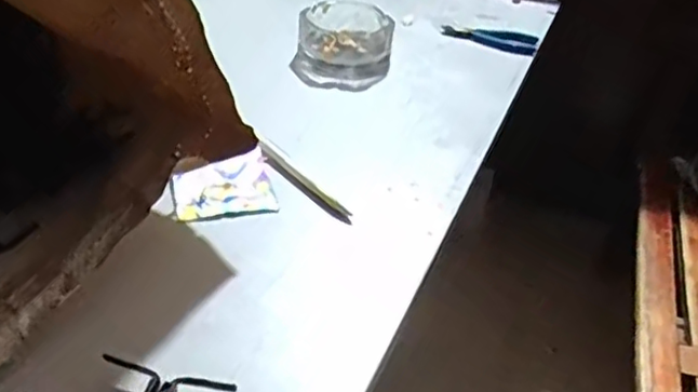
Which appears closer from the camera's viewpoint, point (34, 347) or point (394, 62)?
point (34, 347)

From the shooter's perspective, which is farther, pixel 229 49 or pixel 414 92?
pixel 229 49

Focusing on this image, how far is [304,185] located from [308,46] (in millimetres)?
274

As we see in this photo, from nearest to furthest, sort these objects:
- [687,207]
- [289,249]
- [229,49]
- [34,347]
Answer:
1. [34,347]
2. [289,249]
3. [229,49]
4. [687,207]

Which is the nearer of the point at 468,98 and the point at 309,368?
the point at 309,368

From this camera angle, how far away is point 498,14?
106.2 cm

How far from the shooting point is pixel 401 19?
38.52 inches

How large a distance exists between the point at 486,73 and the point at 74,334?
60.5cm

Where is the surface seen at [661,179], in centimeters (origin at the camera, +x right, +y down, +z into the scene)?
(52.3, -2.7, 114.7)

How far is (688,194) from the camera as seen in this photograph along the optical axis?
43.25 inches

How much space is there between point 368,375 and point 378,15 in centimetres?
53.6

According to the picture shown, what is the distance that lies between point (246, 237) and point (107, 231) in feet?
0.359

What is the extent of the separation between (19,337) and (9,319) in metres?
0.021

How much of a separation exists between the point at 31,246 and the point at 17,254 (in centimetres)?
1.0

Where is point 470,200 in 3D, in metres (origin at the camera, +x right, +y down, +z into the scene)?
(0.266, 0.009, 1.498)

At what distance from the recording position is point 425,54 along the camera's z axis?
89.4 cm

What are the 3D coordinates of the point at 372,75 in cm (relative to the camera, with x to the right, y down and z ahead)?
(2.7, -14.2, 80.1)

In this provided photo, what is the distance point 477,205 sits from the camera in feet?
4.981

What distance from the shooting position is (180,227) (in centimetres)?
54.1

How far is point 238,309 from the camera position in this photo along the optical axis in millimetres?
480

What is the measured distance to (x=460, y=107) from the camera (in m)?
0.780

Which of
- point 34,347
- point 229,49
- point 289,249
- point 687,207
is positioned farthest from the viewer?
point 687,207

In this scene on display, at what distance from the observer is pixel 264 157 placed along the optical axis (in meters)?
0.636
